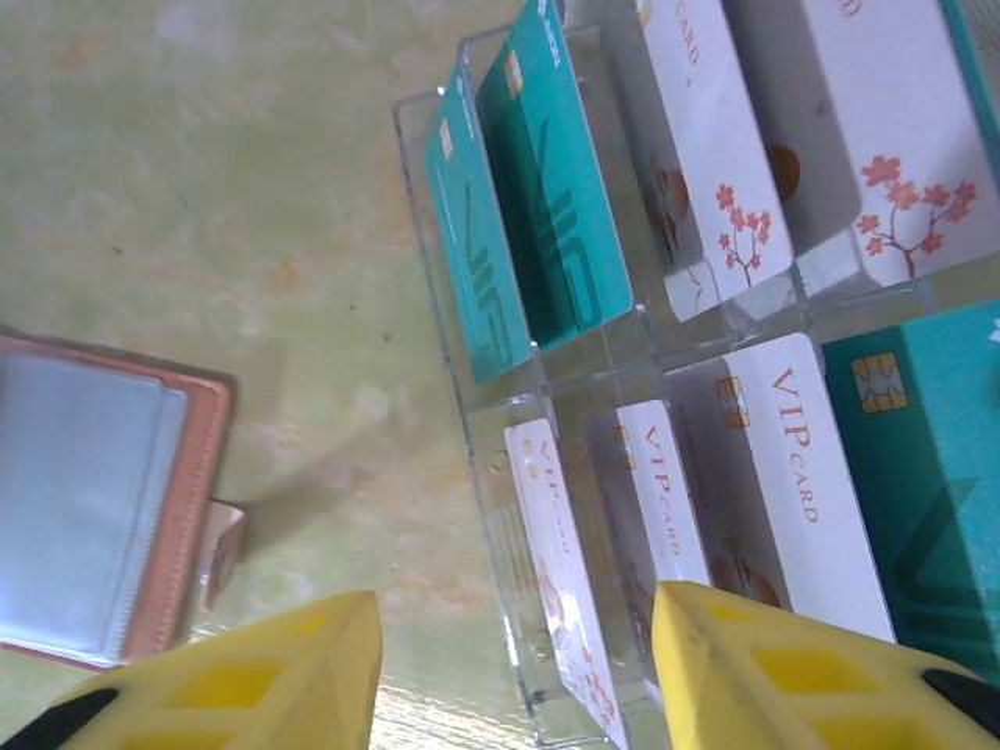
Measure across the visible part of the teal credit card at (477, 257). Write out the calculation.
Physical size ≈ 8.5 cm
Opposite edges: (442, 102), (504, 370)
Apparent size = √((504 − 442)² + (370 − 102)²) = 275 px
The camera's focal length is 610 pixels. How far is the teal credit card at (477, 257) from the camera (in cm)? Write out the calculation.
Distance from the camera = focal length × physical size ÷ apparent size = 610 × 8.5 ÷ 275 = 18.9 cm
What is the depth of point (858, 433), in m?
0.122
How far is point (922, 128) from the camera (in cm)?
10.3
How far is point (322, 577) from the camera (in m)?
0.209
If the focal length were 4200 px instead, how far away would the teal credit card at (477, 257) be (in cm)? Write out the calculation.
Distance from the camera = focal length × physical size ÷ apparent size = 4200 × 8.5 ÷ 275 = 129.8 cm
